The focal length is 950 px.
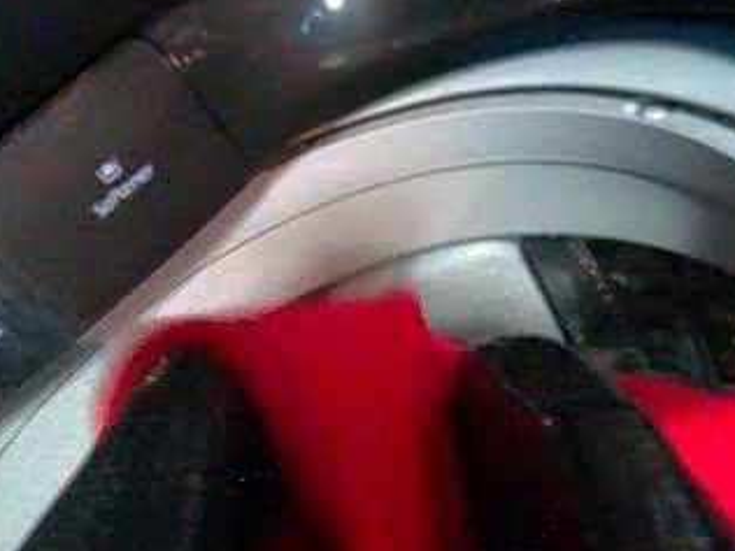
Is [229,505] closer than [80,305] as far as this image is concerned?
Yes

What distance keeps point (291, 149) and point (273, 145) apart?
14mm

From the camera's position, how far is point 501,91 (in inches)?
16.43

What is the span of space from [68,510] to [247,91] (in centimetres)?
33.9

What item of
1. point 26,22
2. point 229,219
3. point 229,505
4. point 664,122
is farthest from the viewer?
point 229,219

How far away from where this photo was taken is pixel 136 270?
15.32 inches

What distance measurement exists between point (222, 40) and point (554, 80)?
139 mm

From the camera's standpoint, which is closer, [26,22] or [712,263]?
[26,22]

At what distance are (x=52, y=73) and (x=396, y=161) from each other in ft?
0.563

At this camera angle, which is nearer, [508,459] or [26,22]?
[508,459]

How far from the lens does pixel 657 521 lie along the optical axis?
65 mm

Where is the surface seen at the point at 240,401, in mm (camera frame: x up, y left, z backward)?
(-10, 10, -77)

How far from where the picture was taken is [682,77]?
36.2 centimetres

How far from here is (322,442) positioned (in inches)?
3.15

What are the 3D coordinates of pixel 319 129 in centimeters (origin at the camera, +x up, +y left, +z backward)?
(6.5, 2.2, -42.0)

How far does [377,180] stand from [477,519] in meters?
0.380

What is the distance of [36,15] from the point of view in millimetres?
325

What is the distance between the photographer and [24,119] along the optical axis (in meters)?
0.345

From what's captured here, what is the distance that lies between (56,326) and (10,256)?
0.036m

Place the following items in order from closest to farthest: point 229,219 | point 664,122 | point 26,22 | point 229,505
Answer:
point 229,505, point 26,22, point 664,122, point 229,219

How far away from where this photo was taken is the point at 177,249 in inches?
15.69

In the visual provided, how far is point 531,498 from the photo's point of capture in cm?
7.3

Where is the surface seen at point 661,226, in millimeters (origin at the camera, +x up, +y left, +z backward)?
(21, -129, -430)
